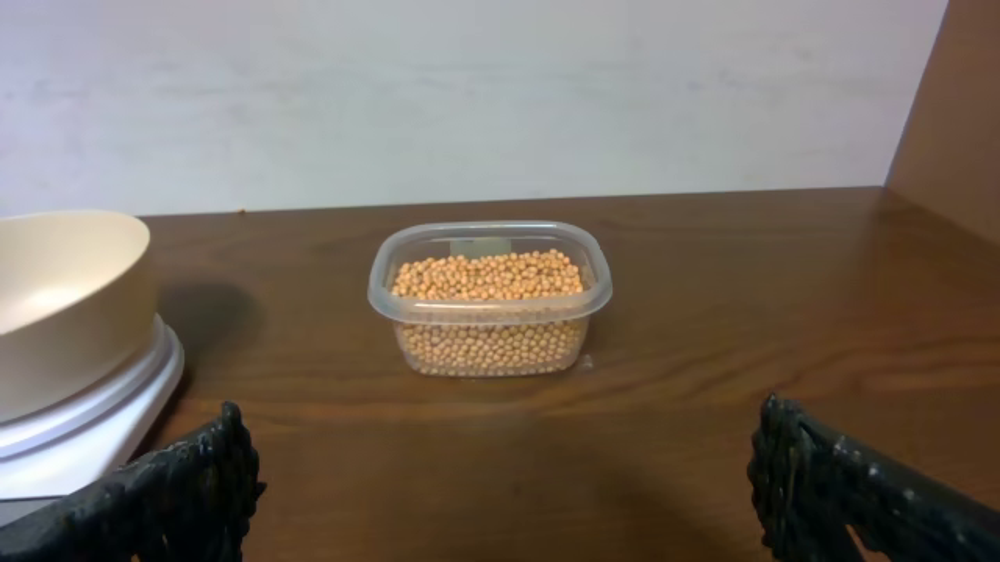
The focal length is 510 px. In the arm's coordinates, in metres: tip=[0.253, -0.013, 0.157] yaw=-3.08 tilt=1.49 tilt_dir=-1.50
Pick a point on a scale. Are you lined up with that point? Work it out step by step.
Scale: at (71, 442)
Where the gripper would land if it went straight down: below the picture
Offset right in the picture ≈ -0.240 m
Offset up in the picture ≈ 0.130 m
Picture right, in the arm's axes = (cos(yaw), sin(yaw)) = (cos(-3.08), sin(-3.08)) = (-0.998, -0.062)
Picture up, in the arm's axes = (-sin(yaw), cos(yaw)) = (0.062, -0.998)
Move = offset right * picture right + offset up * picture up = -0.240 * (-0.998, -0.062) + 0.130 * (0.062, -0.998) = (0.248, -0.115) m
New position = tip + move = (0.253, -0.013) + (0.248, -0.115) = (0.501, -0.128) m
Distance to move = sqrt(0.248^2 + (-0.115)^2) = 0.273 m
Lined up (within 0.02 m)? 0.273 >= 0.02, so no
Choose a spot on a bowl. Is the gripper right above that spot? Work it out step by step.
Bowl: at (96, 325)
Where the gripper would land if it went straight down: below the picture
Offset right in the picture ≈ -0.217 m
Offset up in the picture ≈ 0.155 m
Picture right, in the arm's axes = (cos(yaw), sin(yaw)) = (cos(-3.08), sin(-3.08)) = (-0.998, -0.062)
Picture up, in the arm's axes = (-sin(yaw), cos(yaw)) = (0.062, -0.998)
Move = offset right * picture right + offset up * picture up = -0.217 * (-0.998, -0.062) + 0.155 * (0.062, -0.998) = (0.226, -0.141) m
New position = tip + move = (0.253, -0.013) + (0.226, -0.141) = (0.479, -0.154) m
Distance to move = sqrt(0.226^2 + (-0.141)^2) = 0.266 m
Lined up (within 0.02 m)? 0.266 >= 0.02, so no
